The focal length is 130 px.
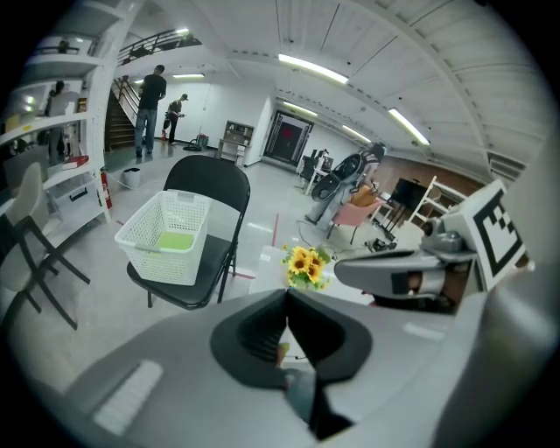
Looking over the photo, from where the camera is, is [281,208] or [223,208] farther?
[281,208]

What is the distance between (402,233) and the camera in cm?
89.8

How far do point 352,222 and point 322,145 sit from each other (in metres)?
4.845

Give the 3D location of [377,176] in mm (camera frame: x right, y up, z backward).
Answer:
(3788, 1921, -4546)

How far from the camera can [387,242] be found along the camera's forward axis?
281.1 cm

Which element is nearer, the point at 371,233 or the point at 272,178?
the point at 371,233

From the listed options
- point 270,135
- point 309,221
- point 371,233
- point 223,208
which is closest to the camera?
point 223,208

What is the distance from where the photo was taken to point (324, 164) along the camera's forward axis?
3.156 metres

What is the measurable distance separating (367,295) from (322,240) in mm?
1212

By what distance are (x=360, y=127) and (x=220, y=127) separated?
476.9cm

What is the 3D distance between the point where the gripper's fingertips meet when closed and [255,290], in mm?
434

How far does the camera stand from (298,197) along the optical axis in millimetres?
3129

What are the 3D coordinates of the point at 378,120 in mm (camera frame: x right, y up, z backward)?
(2685, 2952, -2699)

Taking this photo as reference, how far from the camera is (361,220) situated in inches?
72.28

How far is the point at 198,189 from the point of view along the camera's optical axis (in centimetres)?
54.5

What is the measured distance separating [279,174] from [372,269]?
4.953 metres

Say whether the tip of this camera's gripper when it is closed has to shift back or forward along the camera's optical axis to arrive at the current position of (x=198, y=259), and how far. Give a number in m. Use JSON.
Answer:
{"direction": "forward", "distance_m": 0.333}

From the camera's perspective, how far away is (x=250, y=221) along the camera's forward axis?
1.623 meters

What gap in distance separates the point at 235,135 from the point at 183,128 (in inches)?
75.32

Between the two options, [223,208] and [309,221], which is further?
[309,221]

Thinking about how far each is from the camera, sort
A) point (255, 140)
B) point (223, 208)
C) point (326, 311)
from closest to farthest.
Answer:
point (326, 311), point (223, 208), point (255, 140)

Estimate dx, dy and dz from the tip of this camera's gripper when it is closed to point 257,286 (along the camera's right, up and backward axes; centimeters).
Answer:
(-11.4, -19.8, -38.1)

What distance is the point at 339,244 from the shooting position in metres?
1.898

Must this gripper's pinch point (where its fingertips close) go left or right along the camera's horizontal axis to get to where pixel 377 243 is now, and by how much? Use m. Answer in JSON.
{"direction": "right", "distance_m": 1.785}

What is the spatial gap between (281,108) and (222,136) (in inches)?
120.60

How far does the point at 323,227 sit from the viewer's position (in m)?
2.067

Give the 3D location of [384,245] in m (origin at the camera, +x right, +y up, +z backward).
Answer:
(1.936, -0.426, -2.176)
